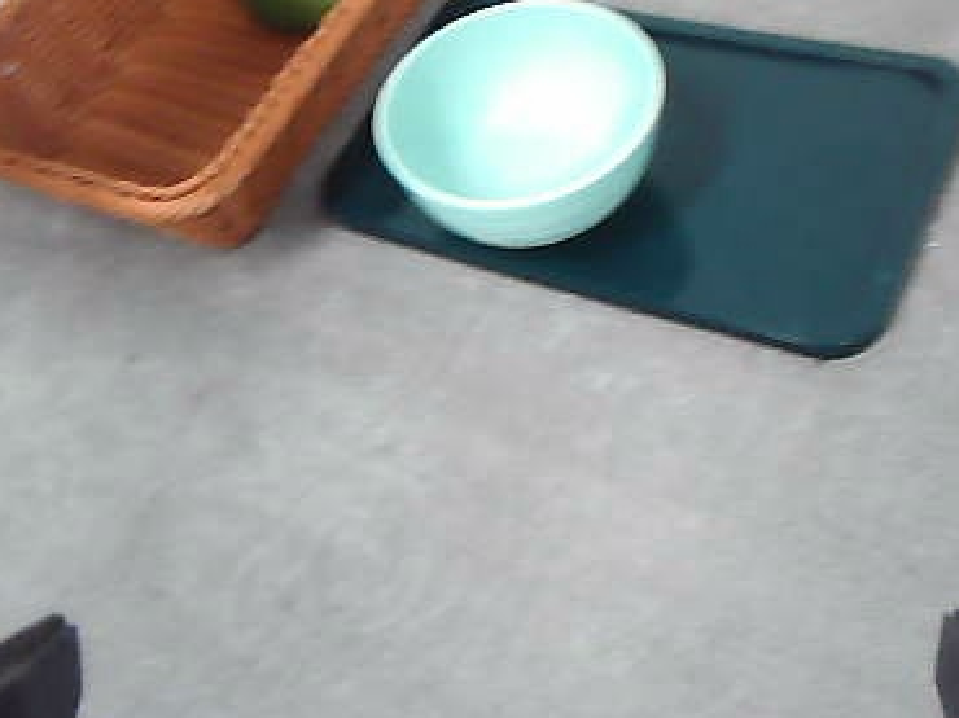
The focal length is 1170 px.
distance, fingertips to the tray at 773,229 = 39 centimetres
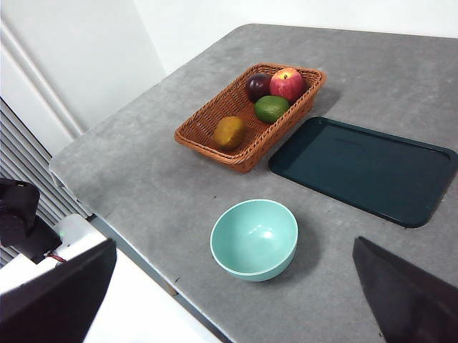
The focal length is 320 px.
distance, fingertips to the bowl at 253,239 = 37 centimetres
